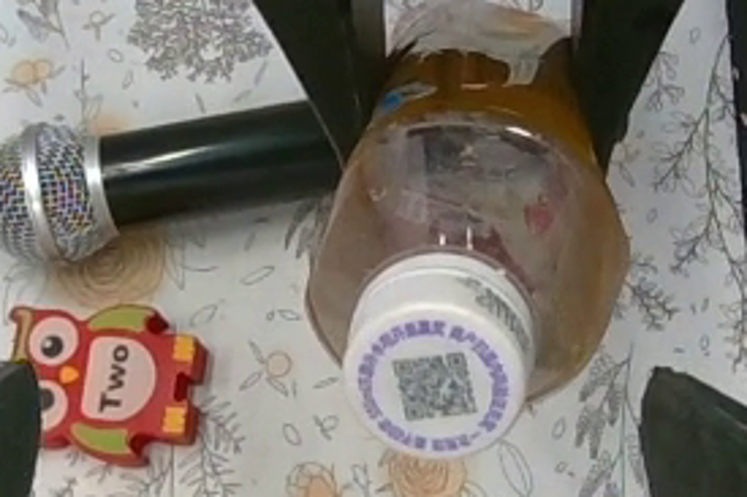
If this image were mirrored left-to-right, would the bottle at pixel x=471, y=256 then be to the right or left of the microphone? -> left
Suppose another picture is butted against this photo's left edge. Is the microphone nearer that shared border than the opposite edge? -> yes
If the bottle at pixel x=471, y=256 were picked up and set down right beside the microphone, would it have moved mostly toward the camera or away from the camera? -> away from the camera
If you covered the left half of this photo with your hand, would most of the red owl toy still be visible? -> no
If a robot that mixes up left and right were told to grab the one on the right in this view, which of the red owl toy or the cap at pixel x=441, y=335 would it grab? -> the red owl toy
